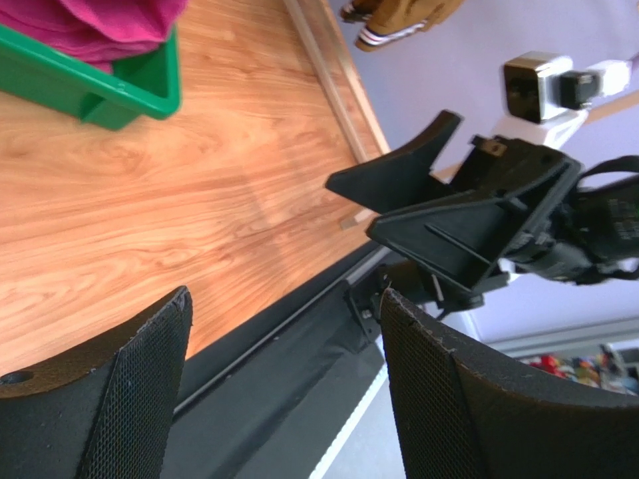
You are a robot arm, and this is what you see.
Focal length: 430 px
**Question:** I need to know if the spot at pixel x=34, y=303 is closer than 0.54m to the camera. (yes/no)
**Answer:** yes

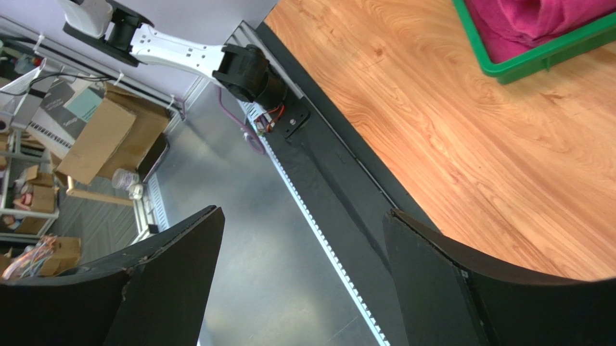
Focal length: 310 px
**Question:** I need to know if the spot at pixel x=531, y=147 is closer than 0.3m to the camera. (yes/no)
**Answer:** no

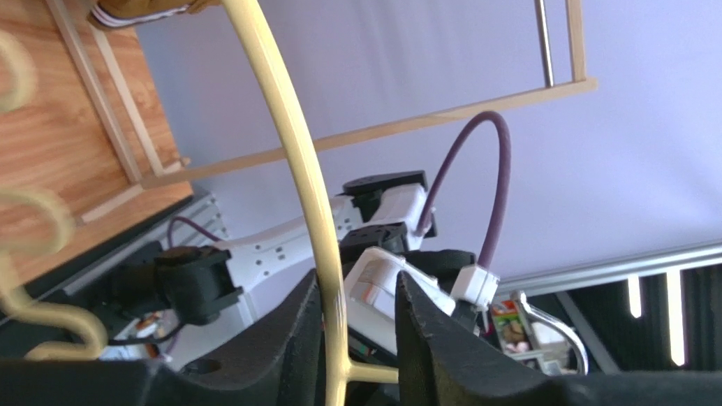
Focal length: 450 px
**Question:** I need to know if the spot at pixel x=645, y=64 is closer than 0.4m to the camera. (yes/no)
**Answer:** no

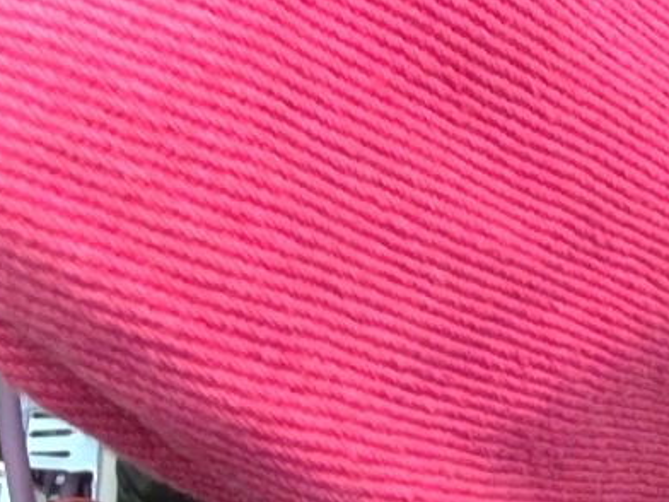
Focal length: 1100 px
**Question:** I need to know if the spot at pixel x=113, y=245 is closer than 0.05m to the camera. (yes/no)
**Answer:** no

